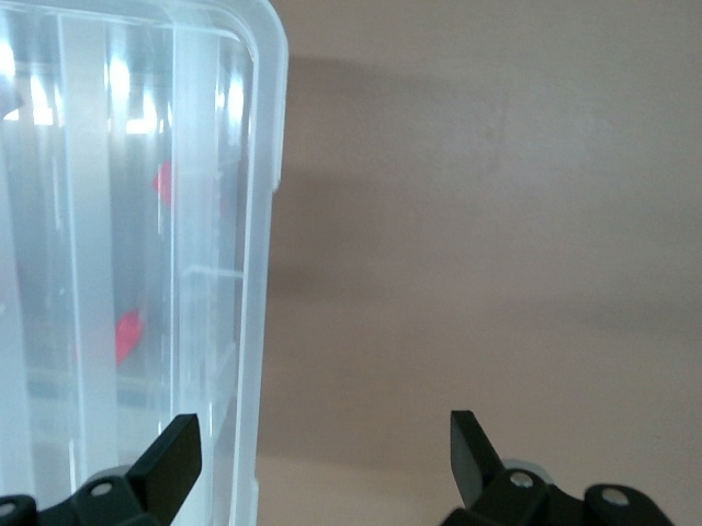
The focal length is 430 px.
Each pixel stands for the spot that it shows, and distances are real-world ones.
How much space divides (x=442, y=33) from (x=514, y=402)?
14.72 inches

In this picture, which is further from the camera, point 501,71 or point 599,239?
point 599,239

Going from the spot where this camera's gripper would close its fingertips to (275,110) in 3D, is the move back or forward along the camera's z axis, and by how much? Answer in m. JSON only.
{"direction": "forward", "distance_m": 0.072}

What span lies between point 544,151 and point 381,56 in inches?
6.87

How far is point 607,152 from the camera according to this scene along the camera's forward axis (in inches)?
15.35

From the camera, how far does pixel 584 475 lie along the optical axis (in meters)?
0.465

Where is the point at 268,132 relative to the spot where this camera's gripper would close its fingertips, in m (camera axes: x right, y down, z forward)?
(-0.038, -0.136, 0.078)

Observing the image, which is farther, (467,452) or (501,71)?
(501,71)

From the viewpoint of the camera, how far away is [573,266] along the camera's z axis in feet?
1.367

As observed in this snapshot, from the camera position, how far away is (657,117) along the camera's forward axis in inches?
14.97

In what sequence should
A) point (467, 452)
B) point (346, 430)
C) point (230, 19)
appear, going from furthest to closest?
point (346, 430) → point (230, 19) → point (467, 452)

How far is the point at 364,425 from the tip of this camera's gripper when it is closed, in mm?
326

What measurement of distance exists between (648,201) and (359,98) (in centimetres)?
29.0

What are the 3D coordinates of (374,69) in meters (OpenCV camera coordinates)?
(0.019, -0.178, 0.385)

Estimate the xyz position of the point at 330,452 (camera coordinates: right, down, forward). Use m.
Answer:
(-0.026, 0.211, 0.477)

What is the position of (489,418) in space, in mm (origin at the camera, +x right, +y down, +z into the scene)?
(147, 166, 457)

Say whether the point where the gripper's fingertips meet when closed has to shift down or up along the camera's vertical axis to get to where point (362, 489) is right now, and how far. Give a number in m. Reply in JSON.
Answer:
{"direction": "down", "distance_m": 0.199}

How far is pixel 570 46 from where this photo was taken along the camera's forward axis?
1.214 feet

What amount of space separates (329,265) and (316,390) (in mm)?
141

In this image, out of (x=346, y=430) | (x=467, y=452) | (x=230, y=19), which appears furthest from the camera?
(x=346, y=430)

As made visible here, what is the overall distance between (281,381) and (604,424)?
1.152 feet

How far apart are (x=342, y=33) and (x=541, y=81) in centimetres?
18.4

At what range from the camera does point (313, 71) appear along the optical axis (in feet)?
1.272

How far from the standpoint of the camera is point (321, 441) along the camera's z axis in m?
0.475

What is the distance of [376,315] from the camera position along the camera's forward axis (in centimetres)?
44.0

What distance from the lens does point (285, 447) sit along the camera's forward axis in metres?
0.478
